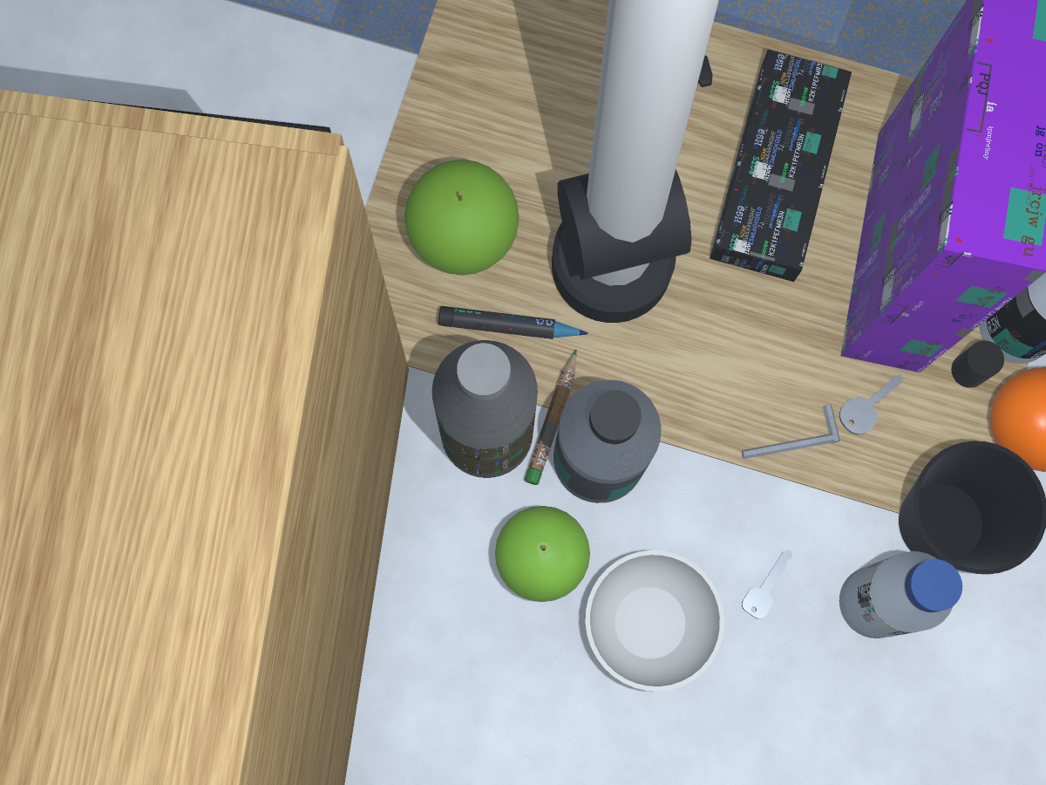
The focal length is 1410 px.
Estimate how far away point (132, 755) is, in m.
0.535
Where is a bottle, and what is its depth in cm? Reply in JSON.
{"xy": [485, 407], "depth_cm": 81.2}
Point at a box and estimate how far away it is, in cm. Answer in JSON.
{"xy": [781, 166], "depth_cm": 98.8}
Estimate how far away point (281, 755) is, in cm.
63.2
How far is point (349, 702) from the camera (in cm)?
88.1
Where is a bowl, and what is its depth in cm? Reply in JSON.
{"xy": [655, 620], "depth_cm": 94.5}
